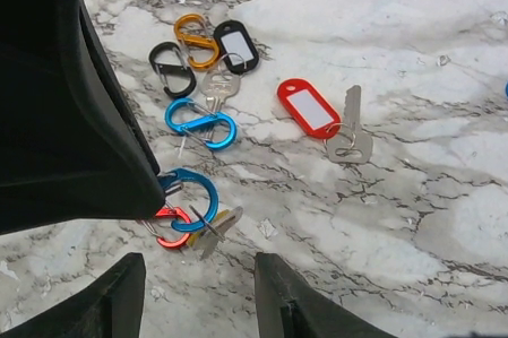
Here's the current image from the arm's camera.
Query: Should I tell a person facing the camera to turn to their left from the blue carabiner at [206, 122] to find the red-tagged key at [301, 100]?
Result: Yes
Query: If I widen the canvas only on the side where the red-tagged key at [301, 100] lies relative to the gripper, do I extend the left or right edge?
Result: Right
